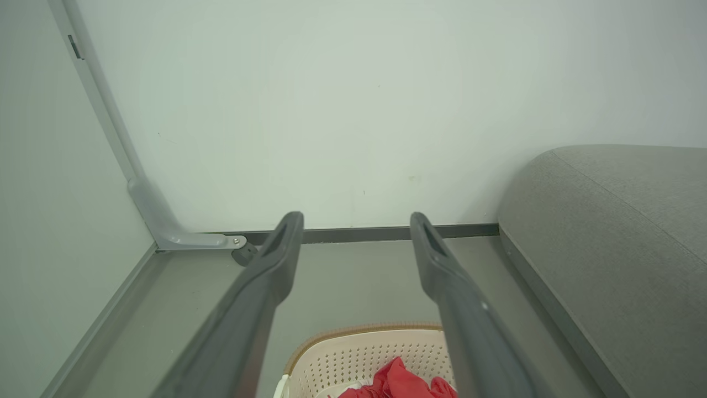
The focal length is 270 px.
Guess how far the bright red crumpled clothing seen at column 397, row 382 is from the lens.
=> 42.5 cm
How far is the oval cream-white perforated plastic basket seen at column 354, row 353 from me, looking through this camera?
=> 45.6 cm
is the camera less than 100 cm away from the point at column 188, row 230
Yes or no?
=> yes
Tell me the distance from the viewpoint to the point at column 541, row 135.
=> 65.1 cm
